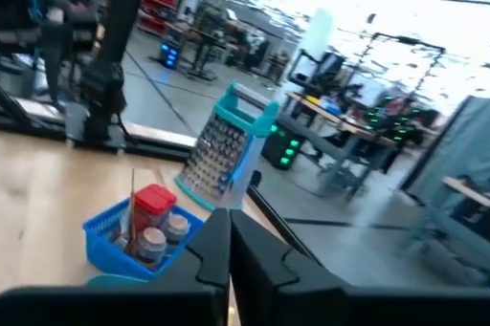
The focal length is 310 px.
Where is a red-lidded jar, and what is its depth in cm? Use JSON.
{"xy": [155, 199], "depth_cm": 43.5}
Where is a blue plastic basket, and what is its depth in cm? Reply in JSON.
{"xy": [108, 257], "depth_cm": 37.7}
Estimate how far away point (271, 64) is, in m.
5.355
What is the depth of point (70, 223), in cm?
45.3
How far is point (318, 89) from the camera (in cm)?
396.4
